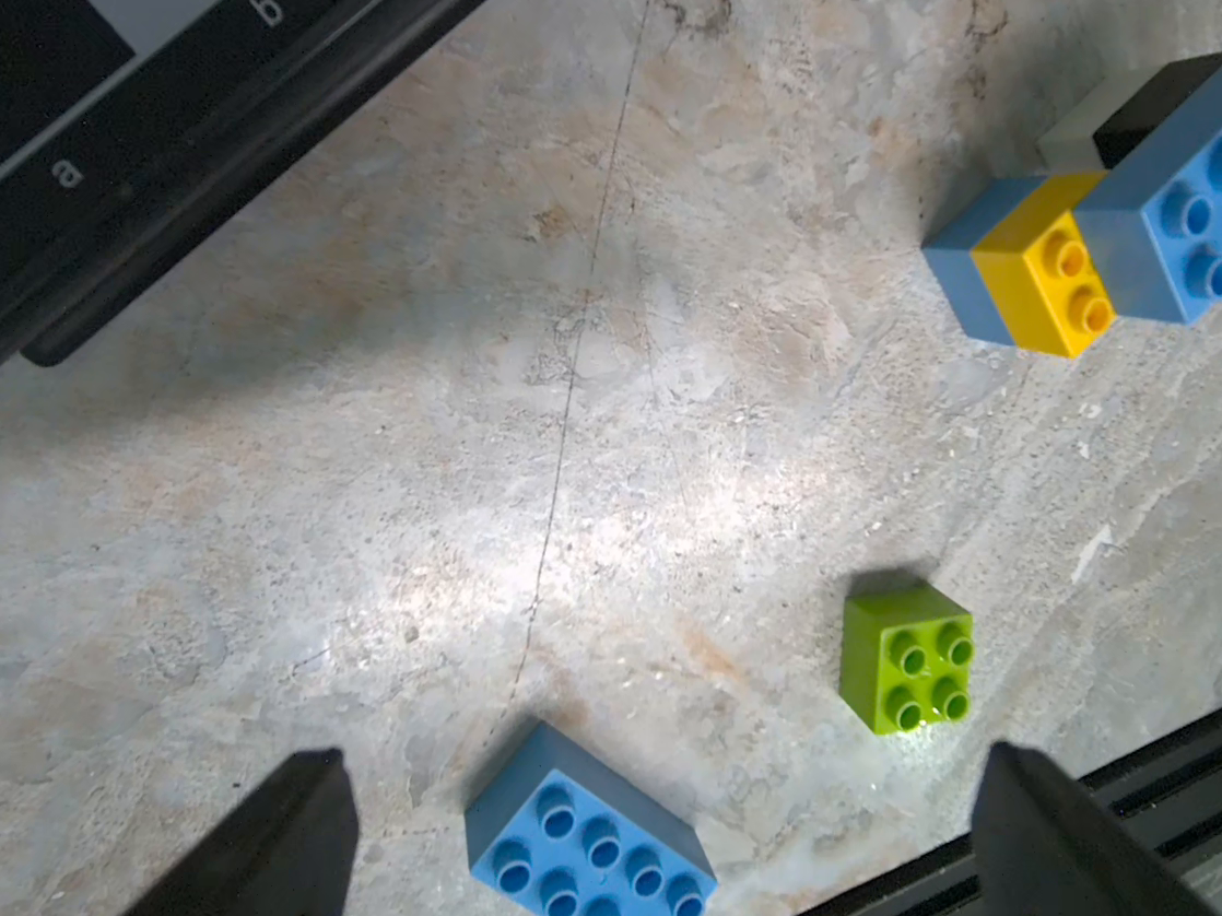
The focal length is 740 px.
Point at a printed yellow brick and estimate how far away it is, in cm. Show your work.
Position in the image: (1034, 260)
Edges: (1035, 185), (1048, 352)
Apparent span = sqrt((1048 - 1035)^2 + (352 - 185)^2) = 168 px
Physical span: about 4.1 cm
Distance = focal length * physical span / apparent span = 740 * 4.1 / 168 = 18.1 cm
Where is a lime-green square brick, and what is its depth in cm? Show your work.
Position in the image: (903, 630)
Edges: (842, 664), (973, 652)
Apparent span = sqrt((973 - 842)^2 + (664 - 652)^2) = 132 px
Physical span: about 3.7 cm
Distance = focal length * physical span / apparent span = 740 * 3.7 / 132 = 20.7 cm
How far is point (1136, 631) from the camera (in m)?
0.265
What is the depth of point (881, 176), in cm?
20.3
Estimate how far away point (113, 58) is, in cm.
11.4
